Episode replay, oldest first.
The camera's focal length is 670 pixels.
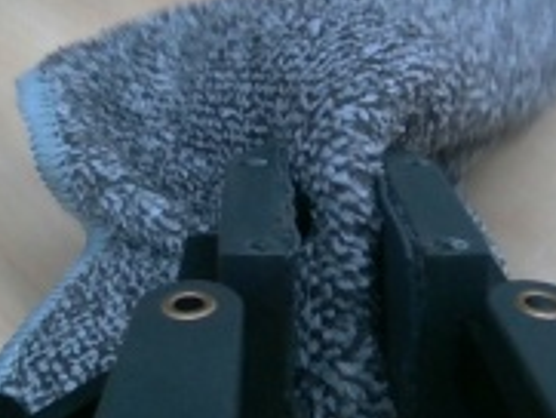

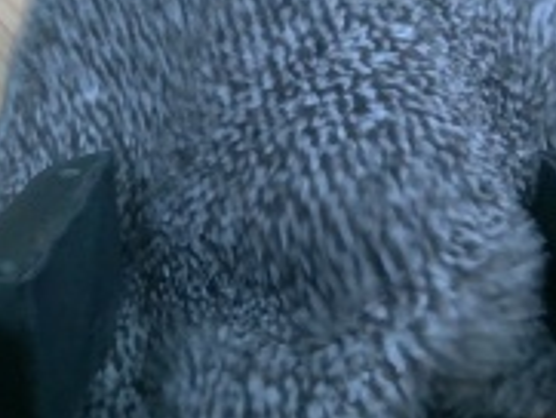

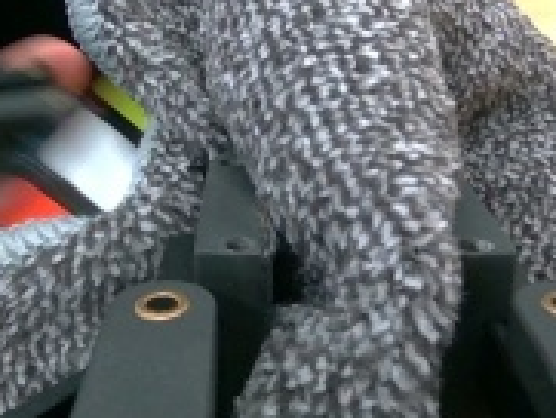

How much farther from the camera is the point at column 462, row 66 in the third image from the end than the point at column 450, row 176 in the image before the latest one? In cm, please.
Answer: 5.2 centimeters
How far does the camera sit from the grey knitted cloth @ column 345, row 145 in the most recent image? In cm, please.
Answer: 7.7 centimeters
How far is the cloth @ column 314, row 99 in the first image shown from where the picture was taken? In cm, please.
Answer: 11.4 centimeters
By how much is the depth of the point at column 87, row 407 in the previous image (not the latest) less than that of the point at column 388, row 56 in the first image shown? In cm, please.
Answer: 3.9 centimeters
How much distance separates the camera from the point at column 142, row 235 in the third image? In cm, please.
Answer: 9.2 centimeters
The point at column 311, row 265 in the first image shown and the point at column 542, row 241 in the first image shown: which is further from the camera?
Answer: the point at column 542, row 241 in the first image shown
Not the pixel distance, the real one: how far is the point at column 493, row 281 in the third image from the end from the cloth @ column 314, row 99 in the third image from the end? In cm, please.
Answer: 4.9 centimeters
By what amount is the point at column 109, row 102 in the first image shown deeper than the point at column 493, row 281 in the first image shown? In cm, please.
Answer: 6.8 centimeters
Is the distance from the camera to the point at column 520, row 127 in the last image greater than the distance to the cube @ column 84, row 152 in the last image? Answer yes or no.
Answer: no
